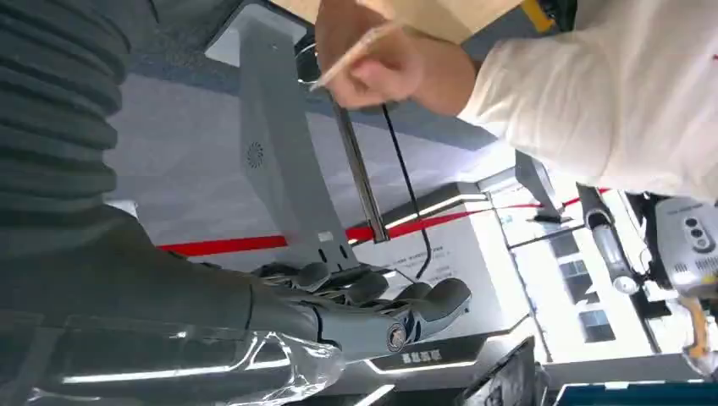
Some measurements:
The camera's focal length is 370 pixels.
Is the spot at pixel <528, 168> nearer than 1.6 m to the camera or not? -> no
